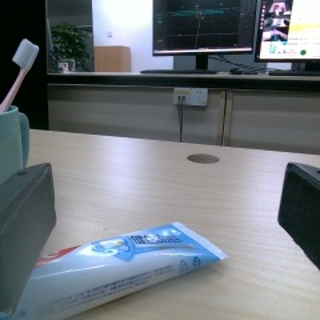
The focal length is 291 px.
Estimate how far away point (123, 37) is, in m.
2.74
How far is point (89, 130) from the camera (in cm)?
169.3
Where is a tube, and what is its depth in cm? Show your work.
Pixel: (119, 263)
Edge pixels: (82, 246), (103, 303)
Size in the image = √((103 − 82)² + (303 − 246)²) = 61 px
Real size ≈ 3.6 cm
Distance = focal length × real size ÷ size in the image = 291 × 3.6 ÷ 61 = 17.2 cm
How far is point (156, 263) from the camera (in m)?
0.18
